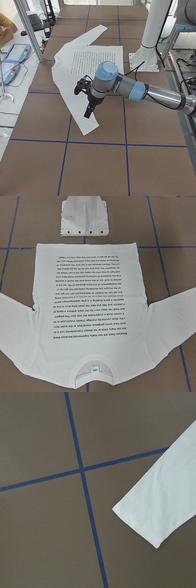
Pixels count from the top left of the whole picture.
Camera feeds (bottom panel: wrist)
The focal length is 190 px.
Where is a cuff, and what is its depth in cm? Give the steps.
Pixel: (137, 528)
Edge pixels: (114, 506), (159, 544)
Span in the image = sqrt((159 - 114)^2 + (544 - 506)^2) = 59 px
Real span: about 13.1 cm
Distance from the camera = focal length * real span / span in the image = 190 * 13.1 / 59 = 42.2 cm
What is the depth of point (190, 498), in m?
0.43
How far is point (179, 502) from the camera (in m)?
0.43
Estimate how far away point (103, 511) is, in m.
0.44
